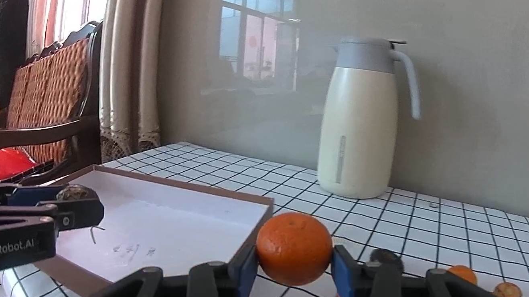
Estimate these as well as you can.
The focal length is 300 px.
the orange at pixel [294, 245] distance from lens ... 5.2 in
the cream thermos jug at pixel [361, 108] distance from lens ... 17.8 in
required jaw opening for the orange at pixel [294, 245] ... 1.4 in
